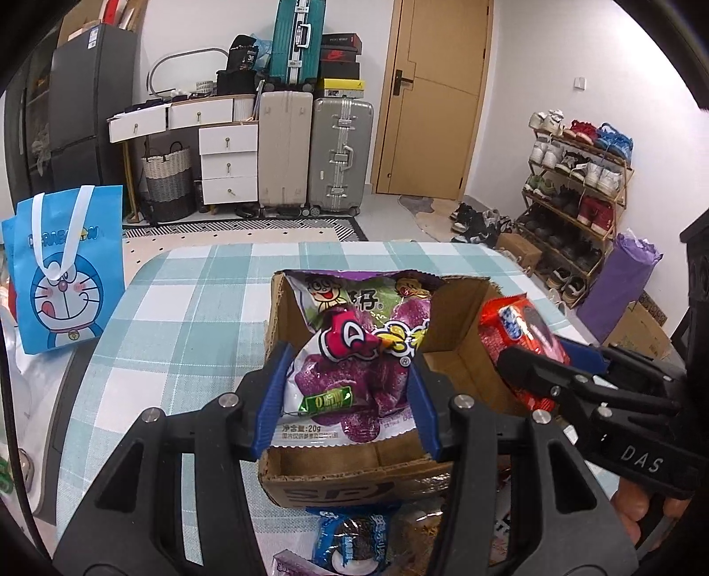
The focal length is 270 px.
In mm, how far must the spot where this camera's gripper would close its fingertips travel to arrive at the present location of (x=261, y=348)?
170

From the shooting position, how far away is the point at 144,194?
4.805 feet

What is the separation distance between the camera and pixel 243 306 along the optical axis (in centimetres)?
31.9

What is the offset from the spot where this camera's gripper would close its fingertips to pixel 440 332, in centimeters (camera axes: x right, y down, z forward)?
(9.2, 1.9, 12.1)

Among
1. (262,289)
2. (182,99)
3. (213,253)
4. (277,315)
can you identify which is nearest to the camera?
(277,315)

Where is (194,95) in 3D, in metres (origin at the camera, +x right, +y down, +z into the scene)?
(-0.954, -1.144, 1.228)

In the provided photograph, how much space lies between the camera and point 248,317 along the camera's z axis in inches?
12.01

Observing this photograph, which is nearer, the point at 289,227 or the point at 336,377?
the point at 336,377

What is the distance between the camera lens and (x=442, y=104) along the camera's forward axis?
6.569ft

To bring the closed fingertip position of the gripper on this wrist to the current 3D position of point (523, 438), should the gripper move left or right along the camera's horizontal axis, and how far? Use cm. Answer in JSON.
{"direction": "right", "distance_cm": 5.3}

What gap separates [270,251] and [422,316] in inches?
14.06

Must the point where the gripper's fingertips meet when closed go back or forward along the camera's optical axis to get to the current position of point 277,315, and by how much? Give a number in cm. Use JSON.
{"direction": "forward", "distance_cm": 4.2}

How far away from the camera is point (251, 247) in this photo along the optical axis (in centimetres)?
43.5

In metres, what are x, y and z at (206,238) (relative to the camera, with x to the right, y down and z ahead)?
(-0.792, -0.221, 1.391)

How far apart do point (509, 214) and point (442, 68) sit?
1447 mm

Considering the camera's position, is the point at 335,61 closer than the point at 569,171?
No

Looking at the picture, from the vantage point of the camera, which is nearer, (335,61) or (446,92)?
(335,61)

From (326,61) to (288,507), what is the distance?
1915 mm

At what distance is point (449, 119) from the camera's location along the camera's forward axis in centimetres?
209.9

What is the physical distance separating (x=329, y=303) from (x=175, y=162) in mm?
1768

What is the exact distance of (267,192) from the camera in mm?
1610

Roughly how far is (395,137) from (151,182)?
193.4cm

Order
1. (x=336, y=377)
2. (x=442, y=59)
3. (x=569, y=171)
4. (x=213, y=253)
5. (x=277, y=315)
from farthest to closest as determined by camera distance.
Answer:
1. (x=442, y=59)
2. (x=569, y=171)
3. (x=213, y=253)
4. (x=277, y=315)
5. (x=336, y=377)

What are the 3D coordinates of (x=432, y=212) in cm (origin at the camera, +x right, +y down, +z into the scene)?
(70.8, -53.1, 213.4)

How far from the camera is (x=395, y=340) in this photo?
106 mm

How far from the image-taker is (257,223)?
5.210ft

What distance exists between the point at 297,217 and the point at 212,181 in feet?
1.998
